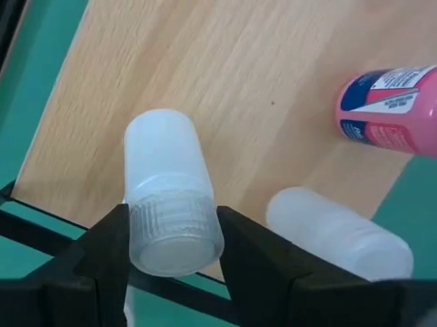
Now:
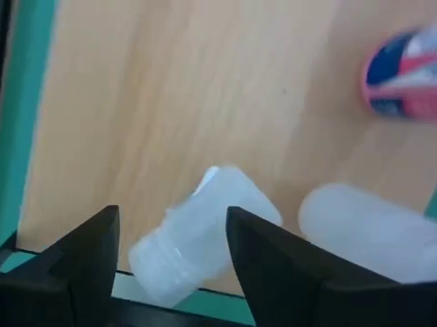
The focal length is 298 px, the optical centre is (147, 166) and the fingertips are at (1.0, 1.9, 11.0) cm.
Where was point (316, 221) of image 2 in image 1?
[281, 216]
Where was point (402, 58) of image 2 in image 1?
[371, 88]
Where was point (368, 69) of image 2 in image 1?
[344, 94]
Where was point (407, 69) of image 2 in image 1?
[373, 97]
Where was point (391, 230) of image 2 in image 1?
[339, 224]
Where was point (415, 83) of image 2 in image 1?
[377, 109]
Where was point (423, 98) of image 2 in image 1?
[380, 122]
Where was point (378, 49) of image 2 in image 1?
[354, 80]
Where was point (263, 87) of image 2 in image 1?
[256, 93]
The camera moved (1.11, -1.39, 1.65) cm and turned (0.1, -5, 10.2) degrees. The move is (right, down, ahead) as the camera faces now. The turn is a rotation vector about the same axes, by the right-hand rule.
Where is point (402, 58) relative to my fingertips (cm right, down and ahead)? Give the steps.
In image 1: (371, 88)
Lens distortion: small
Corrected for the turn = (371, 88) rotated by (-0.1, 5, -10.2) degrees = (395, 39)
Disparity in y = 39 - 58 = -19 px
Pixels from centre = 39 - 166 = -127 px
Depth = (focal length · move down - pixels from centre · move ahead) / disparity = (298 · (-1.39) - (-127) · 1.65) / (-19) = (-414.22 - (-209.55)) / (-19) = -204.67 / (-19) = 10.8 cm
Right of the camera ≈ 9.4 cm
Down from the camera ≈ -4.0 cm
Offset = (right, down, depth) - fingertips = (9.4, -4.0, 10.8) - (1.0, 1.9, 11.0) = (8.4, -5.9, -0.2) cm
Would closing now pinch that exact spot? no
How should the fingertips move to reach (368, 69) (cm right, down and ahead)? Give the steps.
In image 1: (344, 94)
Lens distortion: small
Corrected for the turn = (344, 94) rotated by (-0.1, 5, -10.2) degrees = (366, 52)
Disparity in y = 52 - 69 = -17 px
Pixels from centre = 52 - 166 = -114 px
Depth = (focal length · move down - pixels from centre · move ahead) / disparity = (298 · (-1.39) - (-114) · 1.65) / (-17) = (-414.22 - (-188.1)) / (-17) = -226.12 / (-17) = 13.3 cm
Right of the camera ≈ 10.0 cm
Down from the camera ≈ -4.4 cm
Offset = (right, down, depth) - fingertips = (10.0, -4.4, 13.3) - (1.0, 1.9, 11.0) = (9.0, -6.3, 2.3) cm
Would closing now pinch that exact spot? no
